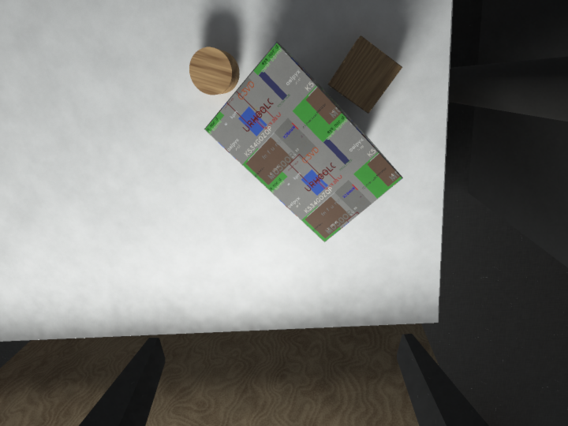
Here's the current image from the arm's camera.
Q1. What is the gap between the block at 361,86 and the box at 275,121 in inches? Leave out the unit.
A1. 0.3

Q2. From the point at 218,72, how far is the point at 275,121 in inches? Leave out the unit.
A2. 7.8

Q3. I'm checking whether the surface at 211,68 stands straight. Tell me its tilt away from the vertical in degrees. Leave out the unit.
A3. 90

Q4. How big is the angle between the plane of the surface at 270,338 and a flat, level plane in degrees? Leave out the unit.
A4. 90

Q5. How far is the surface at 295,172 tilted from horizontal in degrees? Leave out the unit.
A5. 0

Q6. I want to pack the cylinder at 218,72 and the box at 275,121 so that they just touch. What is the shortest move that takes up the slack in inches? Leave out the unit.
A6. 1.5

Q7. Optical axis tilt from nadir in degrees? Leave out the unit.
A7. 24

